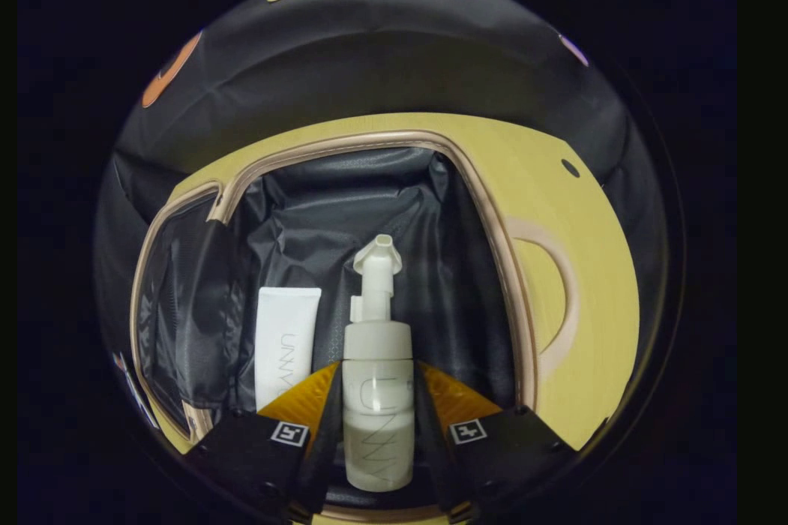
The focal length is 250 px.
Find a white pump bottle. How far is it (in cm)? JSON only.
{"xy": [377, 412], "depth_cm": 10.3}
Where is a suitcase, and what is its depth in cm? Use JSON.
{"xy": [347, 141], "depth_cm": 23.1}
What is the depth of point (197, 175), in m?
0.392
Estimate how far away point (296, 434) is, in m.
0.065
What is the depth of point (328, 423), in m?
0.080
